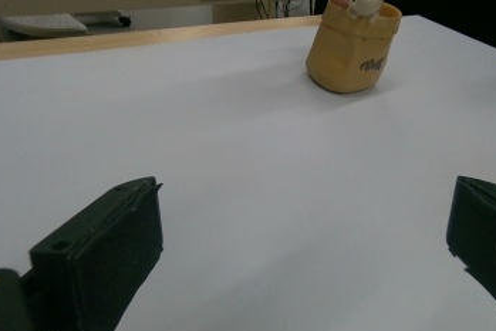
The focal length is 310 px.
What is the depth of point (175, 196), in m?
0.20
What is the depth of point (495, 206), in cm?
7.4
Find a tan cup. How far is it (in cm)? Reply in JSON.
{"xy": [354, 47], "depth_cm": 29.1}
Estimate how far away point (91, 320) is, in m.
0.06
